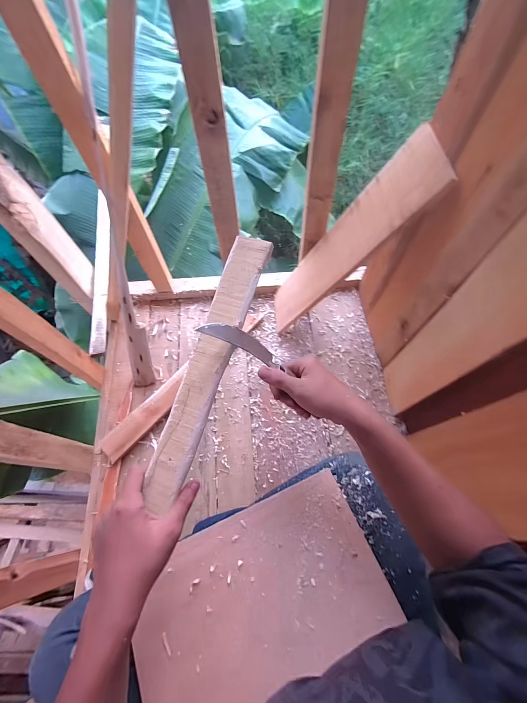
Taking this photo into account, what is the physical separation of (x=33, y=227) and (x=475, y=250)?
0.770m

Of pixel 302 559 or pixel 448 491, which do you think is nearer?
pixel 448 491

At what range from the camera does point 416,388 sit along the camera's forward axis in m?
0.589

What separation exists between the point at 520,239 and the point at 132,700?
2.272 feet

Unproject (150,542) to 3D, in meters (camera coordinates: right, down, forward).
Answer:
(-0.112, 0.189, 0.290)

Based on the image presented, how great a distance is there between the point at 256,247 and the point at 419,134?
1.176 ft

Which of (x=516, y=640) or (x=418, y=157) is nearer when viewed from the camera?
(x=516, y=640)

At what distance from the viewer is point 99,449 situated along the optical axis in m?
0.676

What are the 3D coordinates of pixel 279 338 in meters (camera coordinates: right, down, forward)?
(0.043, -0.036, 0.801)

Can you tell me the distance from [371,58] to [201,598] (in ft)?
9.717

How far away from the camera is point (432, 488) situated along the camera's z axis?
0.310m

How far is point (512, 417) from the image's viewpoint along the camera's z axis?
37.3cm

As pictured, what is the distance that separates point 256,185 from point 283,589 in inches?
65.19

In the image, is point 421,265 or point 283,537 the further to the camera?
point 421,265

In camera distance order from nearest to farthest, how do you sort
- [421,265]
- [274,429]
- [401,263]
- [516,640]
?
[516,640]
[421,265]
[401,263]
[274,429]

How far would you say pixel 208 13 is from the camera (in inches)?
14.54

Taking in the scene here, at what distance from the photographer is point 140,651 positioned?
36.2cm

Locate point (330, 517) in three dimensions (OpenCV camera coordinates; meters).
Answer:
(0.098, 0.245, 0.433)

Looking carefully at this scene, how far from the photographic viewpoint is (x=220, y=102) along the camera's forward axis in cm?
44.9

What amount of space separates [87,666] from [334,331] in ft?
2.366

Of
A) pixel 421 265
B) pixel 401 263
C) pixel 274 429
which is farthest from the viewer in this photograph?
pixel 274 429

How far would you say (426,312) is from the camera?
0.530m

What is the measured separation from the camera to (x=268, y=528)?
424mm
